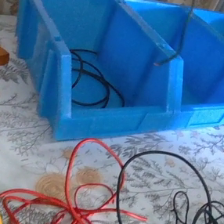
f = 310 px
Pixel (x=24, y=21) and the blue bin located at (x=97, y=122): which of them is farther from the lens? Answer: pixel (x=24, y=21)
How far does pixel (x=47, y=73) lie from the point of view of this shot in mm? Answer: ~338 mm
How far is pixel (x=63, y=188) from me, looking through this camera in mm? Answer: ~320 mm
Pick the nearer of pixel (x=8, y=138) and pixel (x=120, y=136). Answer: pixel (x=8, y=138)
